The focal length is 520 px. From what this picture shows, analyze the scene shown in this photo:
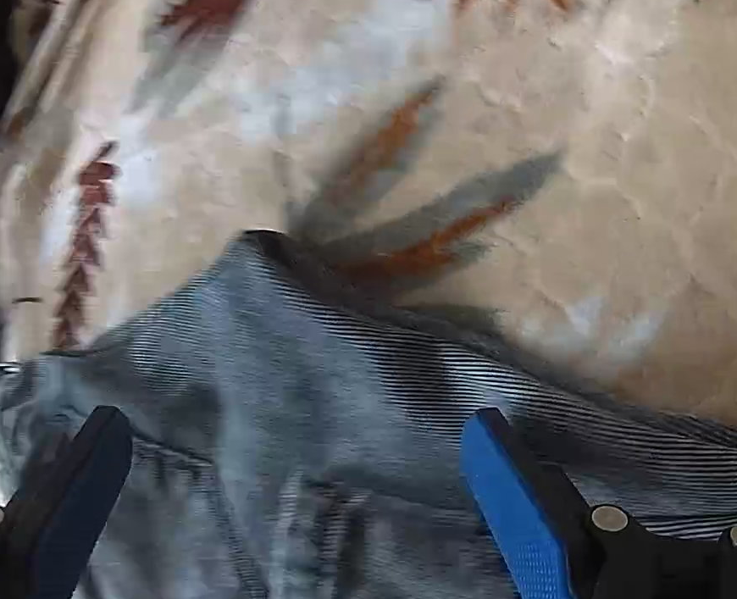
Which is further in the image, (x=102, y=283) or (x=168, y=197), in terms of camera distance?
(x=102, y=283)

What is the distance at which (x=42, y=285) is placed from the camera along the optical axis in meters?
0.317

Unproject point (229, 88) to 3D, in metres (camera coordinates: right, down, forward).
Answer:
(-0.063, -0.098, 0.223)

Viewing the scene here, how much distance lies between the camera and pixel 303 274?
0.164 m

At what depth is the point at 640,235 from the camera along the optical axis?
0.118 meters

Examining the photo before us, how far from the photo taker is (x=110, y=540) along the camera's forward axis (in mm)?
190

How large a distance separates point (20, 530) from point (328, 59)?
18.6cm

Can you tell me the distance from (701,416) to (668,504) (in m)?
0.024

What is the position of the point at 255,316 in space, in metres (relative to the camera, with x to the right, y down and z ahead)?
(-0.037, 0.006, 0.166)

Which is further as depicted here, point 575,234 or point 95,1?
point 95,1

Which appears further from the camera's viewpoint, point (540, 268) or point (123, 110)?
point (123, 110)

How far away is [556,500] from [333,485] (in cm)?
7.2

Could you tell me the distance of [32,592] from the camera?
0.057m

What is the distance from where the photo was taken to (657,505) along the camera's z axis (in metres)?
0.095

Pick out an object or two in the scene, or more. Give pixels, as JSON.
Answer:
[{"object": "pants", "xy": [326, 479]}]

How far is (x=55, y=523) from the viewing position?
69mm

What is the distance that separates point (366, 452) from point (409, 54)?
130 millimetres

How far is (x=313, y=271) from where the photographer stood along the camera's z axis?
168mm
